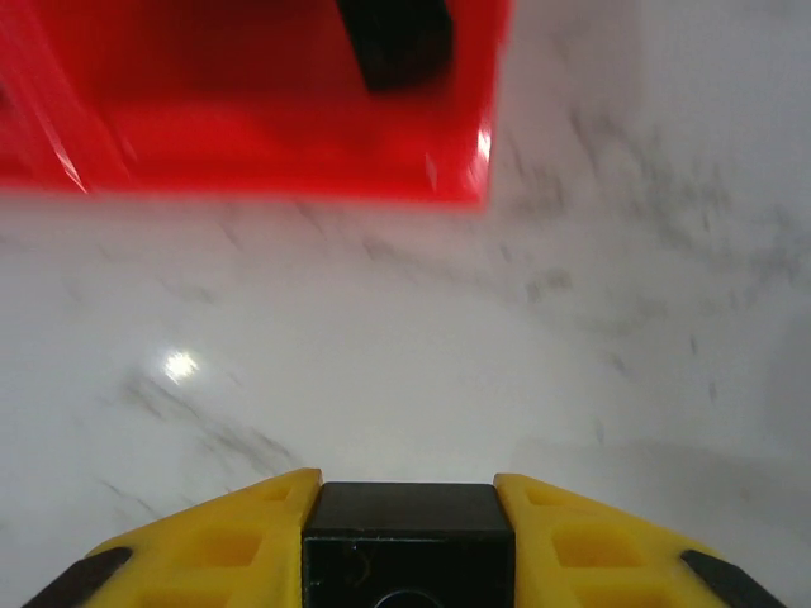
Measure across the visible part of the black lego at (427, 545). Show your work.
Real size ~ 2.9 cm
Edges: (303, 545), (513, 545)
Apparent size = 513 - 303 = 210 px
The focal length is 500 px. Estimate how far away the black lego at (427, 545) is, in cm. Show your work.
Depth = focal length * real size / apparent size = 500 * 2.9 / 210 = 6.9 cm
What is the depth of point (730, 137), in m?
0.164
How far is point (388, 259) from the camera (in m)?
0.170
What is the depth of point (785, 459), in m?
0.149
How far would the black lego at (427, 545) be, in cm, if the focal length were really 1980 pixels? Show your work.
Depth = focal length * real size / apparent size = 1980 * 2.9 / 210 = 27.3 cm
